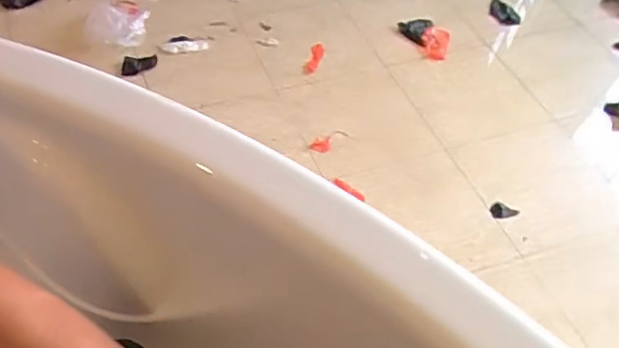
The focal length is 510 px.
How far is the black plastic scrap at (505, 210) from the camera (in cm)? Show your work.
Endpoints: (490, 205), (515, 216)
Actual span: about 5.6 cm
Span in the image = sqrt((515 - 490)^2 + (216 - 205)^2) = 27 px
Distance from the camera = focal length * actual span / span in the image = 510 * 5.6 / 27 = 105.8 cm
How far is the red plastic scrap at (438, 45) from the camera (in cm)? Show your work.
Endpoints: (436, 26), (436, 60)
Actual span: about 8.9 cm
Span in the image = 60 - 26 = 34 px
Distance from the camera = focal length * actual span / span in the image = 510 * 8.9 / 34 = 133.5 cm
